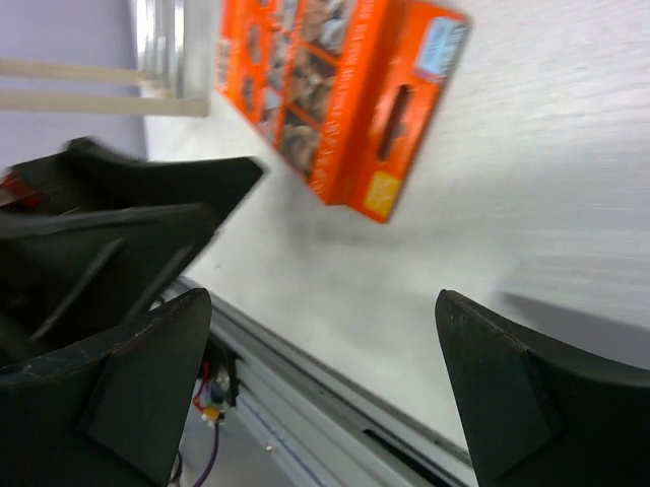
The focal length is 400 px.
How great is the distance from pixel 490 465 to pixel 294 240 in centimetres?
20.5

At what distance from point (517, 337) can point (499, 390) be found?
0.043 ft

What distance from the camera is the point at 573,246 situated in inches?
5.03

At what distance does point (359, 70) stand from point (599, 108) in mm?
91

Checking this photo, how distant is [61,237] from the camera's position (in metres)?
0.15

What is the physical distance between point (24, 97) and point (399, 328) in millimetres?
323

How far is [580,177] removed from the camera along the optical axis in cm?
12.3

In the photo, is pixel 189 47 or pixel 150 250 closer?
pixel 150 250

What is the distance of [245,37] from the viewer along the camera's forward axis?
0.25 metres

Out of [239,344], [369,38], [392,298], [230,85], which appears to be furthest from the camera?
[239,344]

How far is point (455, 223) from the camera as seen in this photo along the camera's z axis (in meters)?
0.17

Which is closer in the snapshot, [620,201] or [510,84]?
[620,201]

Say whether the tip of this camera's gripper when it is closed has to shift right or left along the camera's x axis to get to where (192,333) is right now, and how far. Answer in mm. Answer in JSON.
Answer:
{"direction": "left", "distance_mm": 40}

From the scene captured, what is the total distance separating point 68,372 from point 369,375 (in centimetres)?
18.2

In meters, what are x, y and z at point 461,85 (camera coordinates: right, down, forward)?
(0.054, -0.061, 0.155)

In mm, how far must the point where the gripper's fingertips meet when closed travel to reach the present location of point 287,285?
155

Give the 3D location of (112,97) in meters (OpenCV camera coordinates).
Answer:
(-0.187, -0.128, 0.352)

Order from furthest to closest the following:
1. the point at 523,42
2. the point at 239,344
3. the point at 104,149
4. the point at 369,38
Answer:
the point at 239,344, the point at 104,149, the point at 369,38, the point at 523,42

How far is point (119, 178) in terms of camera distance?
0.23 m

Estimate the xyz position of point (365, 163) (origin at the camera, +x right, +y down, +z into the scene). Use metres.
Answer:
(0.020, -0.038, 0.193)

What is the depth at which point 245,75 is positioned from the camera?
0.857 ft

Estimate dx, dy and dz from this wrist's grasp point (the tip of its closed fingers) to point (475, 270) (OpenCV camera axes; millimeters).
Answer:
(64, -7, 11)

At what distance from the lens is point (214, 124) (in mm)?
392

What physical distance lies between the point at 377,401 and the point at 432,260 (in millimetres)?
100

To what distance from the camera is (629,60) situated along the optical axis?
109 mm

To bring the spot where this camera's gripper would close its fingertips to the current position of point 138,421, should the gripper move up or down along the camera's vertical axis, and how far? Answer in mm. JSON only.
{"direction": "down", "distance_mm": 24}

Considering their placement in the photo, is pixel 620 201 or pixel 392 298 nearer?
pixel 620 201
